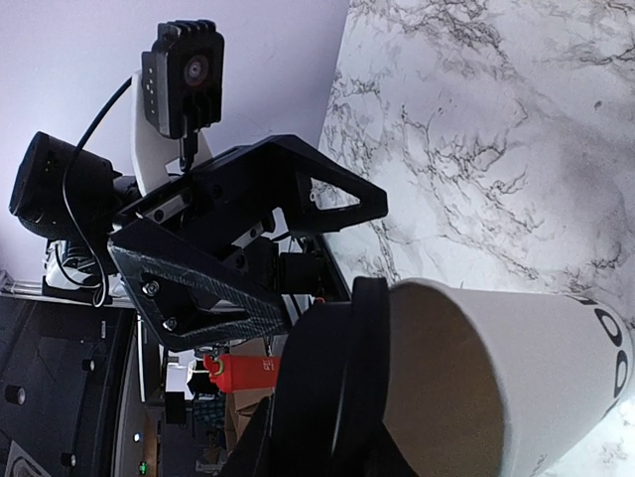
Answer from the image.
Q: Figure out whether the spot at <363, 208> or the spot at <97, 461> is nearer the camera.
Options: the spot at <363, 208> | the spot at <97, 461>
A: the spot at <363, 208>
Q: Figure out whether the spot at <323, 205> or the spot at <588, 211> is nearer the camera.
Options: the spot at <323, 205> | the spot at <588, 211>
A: the spot at <588, 211>
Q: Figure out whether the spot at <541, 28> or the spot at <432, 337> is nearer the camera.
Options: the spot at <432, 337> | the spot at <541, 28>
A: the spot at <432, 337>
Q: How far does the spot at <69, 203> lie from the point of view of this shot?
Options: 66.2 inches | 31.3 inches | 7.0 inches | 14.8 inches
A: 7.0 inches
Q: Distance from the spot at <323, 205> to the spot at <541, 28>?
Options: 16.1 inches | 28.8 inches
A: 16.1 inches
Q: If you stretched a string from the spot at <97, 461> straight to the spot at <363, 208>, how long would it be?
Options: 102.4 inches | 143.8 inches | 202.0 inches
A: 202.0 inches
